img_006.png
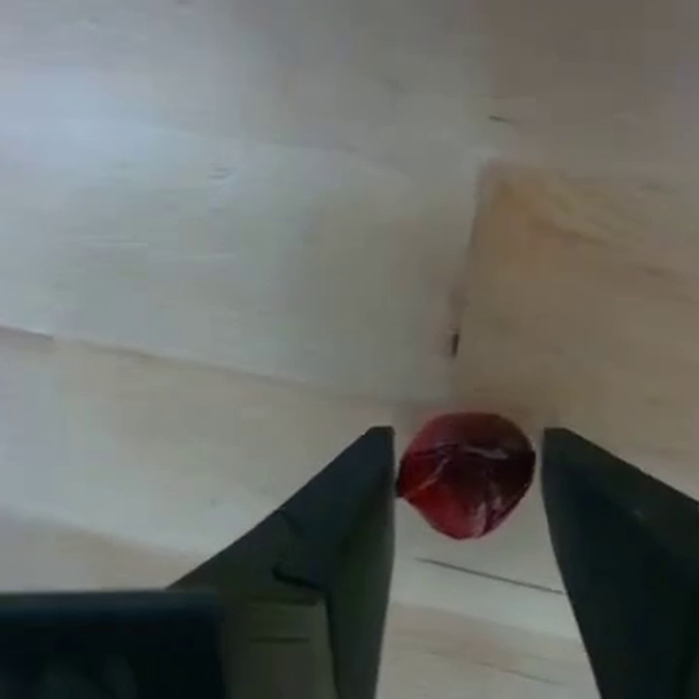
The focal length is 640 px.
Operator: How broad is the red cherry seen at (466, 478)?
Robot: Around 0.8 inches across.
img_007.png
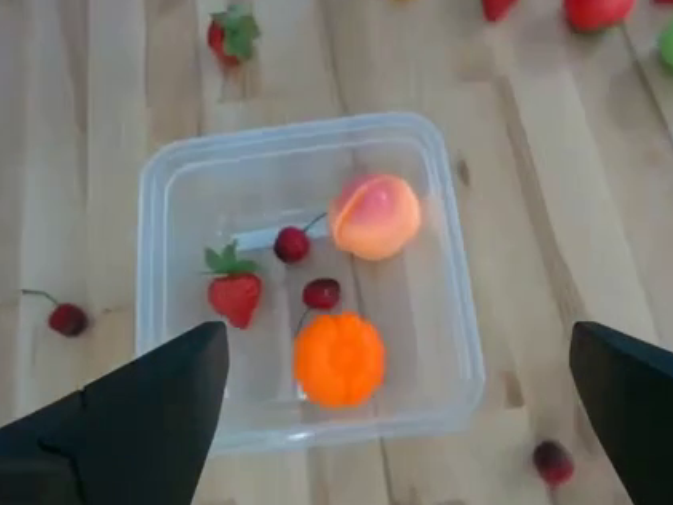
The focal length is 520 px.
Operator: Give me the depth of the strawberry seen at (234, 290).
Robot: It's 12.3 inches away.
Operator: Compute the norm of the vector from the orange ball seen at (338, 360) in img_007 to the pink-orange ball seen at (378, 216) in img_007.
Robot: They're about 3.3 inches apart.
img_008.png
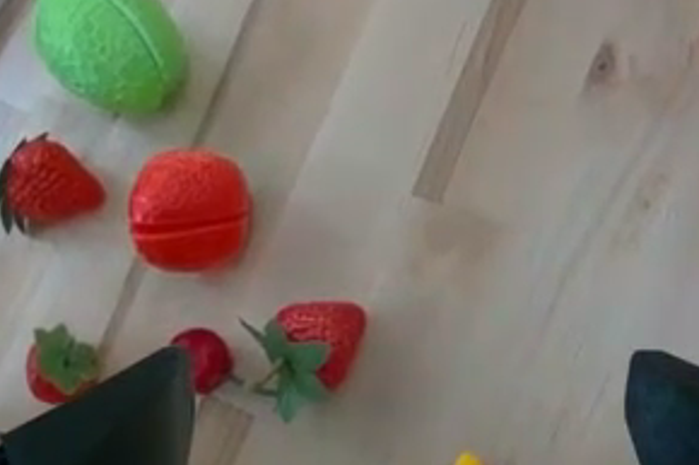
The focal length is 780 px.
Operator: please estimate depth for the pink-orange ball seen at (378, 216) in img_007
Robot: 11.6 inches.
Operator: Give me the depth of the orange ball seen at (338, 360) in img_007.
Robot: Its depth is about 11.0 inches.
